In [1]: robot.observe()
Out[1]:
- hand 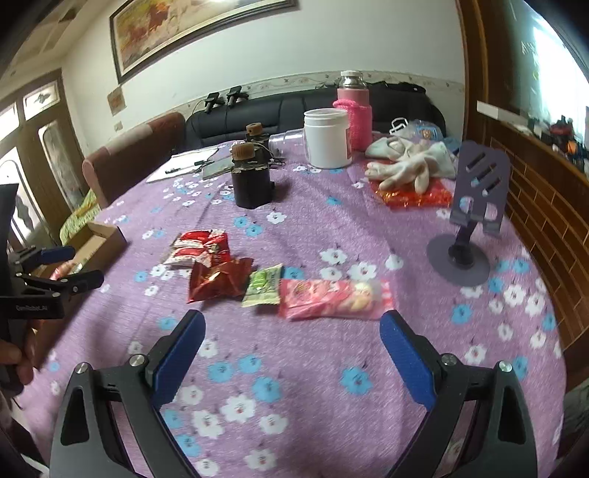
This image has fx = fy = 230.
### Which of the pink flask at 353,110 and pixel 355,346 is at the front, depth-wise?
pixel 355,346

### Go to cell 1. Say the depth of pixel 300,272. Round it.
22cm

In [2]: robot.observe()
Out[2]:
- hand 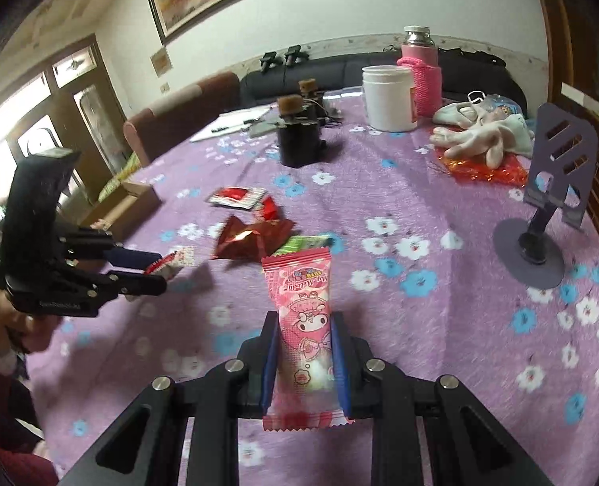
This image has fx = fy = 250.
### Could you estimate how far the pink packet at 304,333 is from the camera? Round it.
10cm

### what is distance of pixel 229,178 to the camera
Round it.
34cm

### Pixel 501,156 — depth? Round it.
21cm

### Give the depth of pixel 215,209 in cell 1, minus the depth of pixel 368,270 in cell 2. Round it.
16cm

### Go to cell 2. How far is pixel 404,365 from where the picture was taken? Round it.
12cm

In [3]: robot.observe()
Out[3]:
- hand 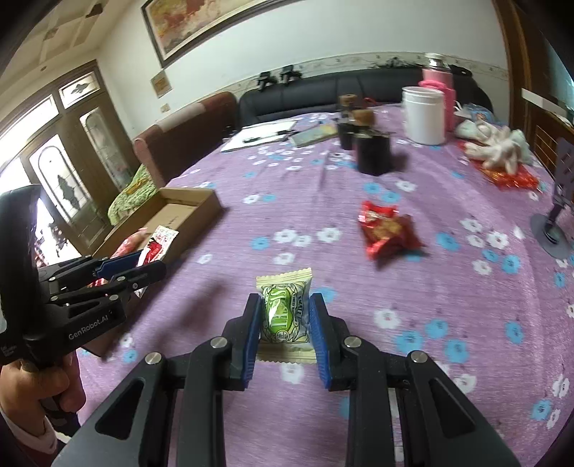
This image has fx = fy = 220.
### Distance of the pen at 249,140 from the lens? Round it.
57cm

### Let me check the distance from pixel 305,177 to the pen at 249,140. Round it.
33cm

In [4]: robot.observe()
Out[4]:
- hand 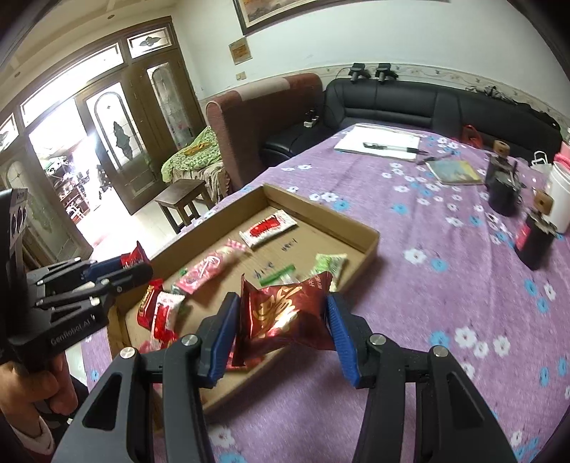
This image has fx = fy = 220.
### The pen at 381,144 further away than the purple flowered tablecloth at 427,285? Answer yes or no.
yes

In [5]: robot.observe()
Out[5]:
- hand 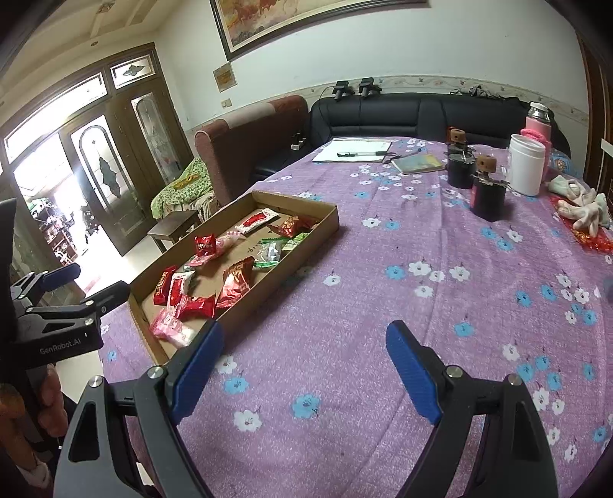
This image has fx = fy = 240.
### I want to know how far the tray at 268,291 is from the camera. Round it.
27cm

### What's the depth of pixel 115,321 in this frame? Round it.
29cm

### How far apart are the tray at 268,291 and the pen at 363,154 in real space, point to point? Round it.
47cm

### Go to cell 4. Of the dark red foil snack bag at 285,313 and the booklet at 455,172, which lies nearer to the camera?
the dark red foil snack bag

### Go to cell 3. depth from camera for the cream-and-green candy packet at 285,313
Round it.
11cm

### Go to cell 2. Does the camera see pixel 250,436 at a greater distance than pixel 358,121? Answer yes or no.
no

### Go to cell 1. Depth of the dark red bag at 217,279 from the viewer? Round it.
20cm

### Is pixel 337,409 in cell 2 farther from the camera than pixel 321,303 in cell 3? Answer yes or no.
no

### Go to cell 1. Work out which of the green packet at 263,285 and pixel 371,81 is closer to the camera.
the green packet at 263,285

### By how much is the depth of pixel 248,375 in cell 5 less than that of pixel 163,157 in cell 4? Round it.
241cm

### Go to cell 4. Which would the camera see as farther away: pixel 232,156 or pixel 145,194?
pixel 145,194

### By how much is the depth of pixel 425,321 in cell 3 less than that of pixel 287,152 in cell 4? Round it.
109cm

